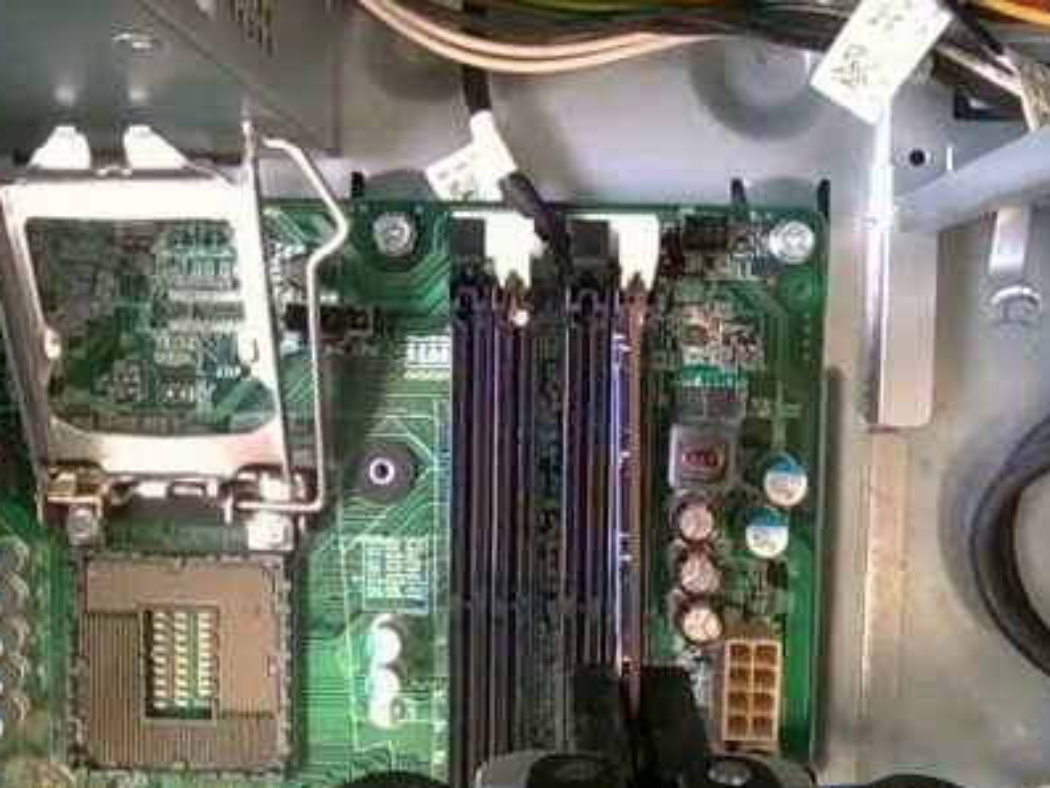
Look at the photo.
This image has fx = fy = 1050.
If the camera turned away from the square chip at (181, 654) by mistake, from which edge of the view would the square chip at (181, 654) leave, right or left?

Left

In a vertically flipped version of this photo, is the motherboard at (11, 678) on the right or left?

Left

